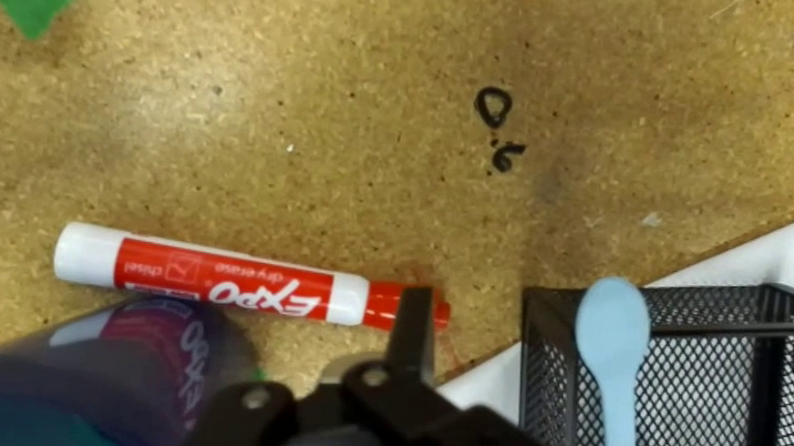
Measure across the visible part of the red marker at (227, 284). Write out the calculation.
Actual span ≈ 1.6 cm
Endpoints: (224, 304), (232, 252)
Span in the image = sqrt((232 - 224)^2 + (304 - 252)^2) = 53 px
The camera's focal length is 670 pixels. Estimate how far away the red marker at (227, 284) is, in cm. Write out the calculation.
Depth = focal length * actual span / span in the image = 670 * 1.6 / 53 = 20.2 cm
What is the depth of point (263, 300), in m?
0.205
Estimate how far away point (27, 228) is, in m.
0.204
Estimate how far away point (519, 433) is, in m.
0.093
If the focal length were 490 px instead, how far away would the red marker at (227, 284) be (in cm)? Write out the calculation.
Depth = focal length * actual span / span in the image = 490 * 1.6 / 53 = 14.8 cm
